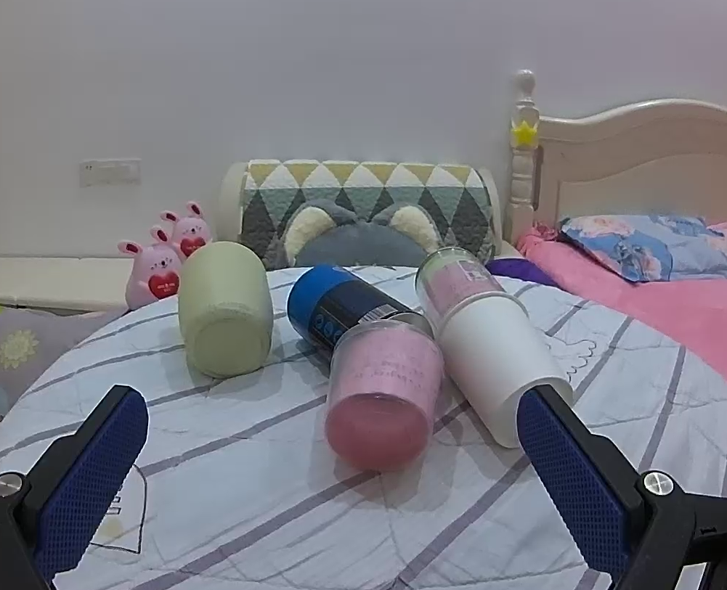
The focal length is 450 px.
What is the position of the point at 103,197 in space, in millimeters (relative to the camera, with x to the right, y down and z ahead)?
(-855, -313, 1276)

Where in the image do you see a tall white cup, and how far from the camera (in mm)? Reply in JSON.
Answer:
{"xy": [492, 355], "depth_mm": 252}

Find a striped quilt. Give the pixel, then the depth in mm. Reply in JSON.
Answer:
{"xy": [267, 508], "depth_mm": 193}

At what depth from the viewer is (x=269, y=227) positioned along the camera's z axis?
110.8 cm

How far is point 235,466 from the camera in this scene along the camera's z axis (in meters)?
0.219

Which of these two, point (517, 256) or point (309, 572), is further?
point (517, 256)

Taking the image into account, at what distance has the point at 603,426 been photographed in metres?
0.252

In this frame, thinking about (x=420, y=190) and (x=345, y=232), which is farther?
(x=420, y=190)

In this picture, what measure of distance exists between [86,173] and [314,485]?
1.447m

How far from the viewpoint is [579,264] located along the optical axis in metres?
1.080

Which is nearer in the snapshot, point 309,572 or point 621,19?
point 309,572

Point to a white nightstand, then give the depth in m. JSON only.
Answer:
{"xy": [27, 279], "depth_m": 1.136}

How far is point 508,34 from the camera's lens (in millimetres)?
1135

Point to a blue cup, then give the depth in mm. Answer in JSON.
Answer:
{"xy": [340, 308], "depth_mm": 303}

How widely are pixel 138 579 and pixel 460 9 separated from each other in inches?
55.50

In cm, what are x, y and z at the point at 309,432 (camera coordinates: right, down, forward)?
(-3.1, 8.1, 25.4)

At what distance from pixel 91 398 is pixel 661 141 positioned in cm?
167.6

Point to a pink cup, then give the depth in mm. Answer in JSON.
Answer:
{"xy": [383, 399], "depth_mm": 213}

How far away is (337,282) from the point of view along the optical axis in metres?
0.329

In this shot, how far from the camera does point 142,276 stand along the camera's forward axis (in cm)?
69.0

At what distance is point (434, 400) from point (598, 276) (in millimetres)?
947

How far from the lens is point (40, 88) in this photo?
3.651 ft

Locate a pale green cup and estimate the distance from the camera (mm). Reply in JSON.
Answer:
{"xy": [224, 319], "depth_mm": 288}
